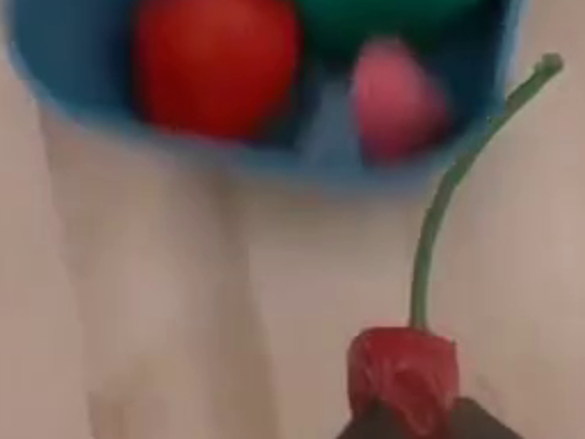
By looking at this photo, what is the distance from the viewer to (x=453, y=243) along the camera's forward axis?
187 mm

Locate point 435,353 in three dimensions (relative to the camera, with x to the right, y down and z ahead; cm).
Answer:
(2.0, 1.9, 10.3)

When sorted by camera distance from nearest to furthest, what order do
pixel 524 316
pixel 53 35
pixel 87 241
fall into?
pixel 53 35, pixel 524 316, pixel 87 241

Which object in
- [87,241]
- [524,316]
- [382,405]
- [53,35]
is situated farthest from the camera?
[87,241]

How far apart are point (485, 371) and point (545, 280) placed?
2.8 cm

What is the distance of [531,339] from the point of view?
0.593ft

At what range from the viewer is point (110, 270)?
0.201 m

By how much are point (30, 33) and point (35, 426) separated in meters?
0.104

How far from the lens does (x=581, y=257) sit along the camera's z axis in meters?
0.182

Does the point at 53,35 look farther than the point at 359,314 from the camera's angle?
No

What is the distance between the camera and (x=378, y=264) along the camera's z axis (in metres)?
0.190

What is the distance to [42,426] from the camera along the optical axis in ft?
0.651

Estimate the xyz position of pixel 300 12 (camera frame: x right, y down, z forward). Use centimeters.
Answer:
(0.2, -4.7, 17.5)

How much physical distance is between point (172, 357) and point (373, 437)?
0.380 ft

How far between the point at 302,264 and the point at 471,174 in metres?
0.049

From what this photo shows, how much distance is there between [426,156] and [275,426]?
0.078 meters

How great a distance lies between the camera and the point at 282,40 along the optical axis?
17.2 cm

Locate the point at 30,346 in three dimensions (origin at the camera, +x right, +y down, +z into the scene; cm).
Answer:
(-6.9, 3.4, 20.2)

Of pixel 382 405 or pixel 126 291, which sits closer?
pixel 382 405

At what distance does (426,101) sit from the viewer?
0.166m

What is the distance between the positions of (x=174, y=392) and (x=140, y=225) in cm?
4.5

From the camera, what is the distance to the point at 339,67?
7.20 inches

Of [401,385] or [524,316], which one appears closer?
[401,385]
